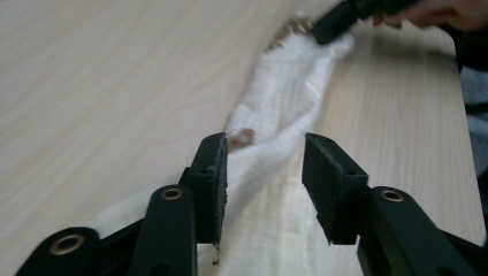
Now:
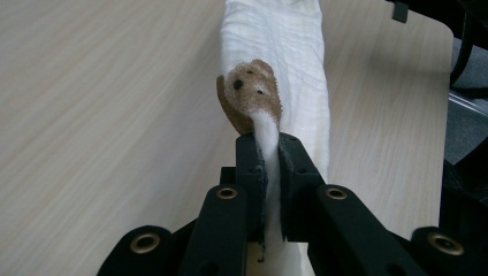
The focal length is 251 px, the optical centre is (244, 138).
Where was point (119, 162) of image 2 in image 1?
[33, 211]
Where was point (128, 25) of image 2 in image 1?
[74, 33]
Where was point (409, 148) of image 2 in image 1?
[432, 170]
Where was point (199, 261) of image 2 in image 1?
on the gripper
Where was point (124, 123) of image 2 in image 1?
[51, 153]
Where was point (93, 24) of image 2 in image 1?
[28, 32]
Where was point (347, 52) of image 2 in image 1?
[340, 59]
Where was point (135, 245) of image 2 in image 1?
on the gripper
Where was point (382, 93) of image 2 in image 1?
[388, 104]
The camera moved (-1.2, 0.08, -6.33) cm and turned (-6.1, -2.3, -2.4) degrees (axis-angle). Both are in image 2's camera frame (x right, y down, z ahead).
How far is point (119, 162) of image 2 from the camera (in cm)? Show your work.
Match in image 1: (33, 211)
Lens distortion: small
With the camera's turn undone = (33, 211) rotated by (6.1, 2.3, 2.4) degrees = (52, 173)
Shift in x = 52 - 119 = -67 px
Pixels from centre = 52 - 244 = -192 px
Depth = (focal length * move right - pixels from centre * move ahead) / shift = (251 * (-1.2) - (-192) * (-6.33)) / (-67) = (-301.2 - 1215.36) / (-67) = -1516.56 / (-67) = 22.6 cm
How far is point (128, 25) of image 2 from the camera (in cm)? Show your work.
Match in image 1: (74, 33)
Lens distortion: small
With the camera's turn undone = (74, 33) rotated by (6.1, 2.3, 2.4) degrees = (85, -4)
Shift in x = 85 - 128 = -43 px
Pixels from centre = 85 - 244 = -159 px
Depth = (focal length * move right - pixels from centre * move ahead) / shift = (251 * (-1.2) - (-159) * (-6.33)) / (-43) = (-301.2 - 1006.47) / (-43) = -1307.67 / (-43) = 30.4 cm
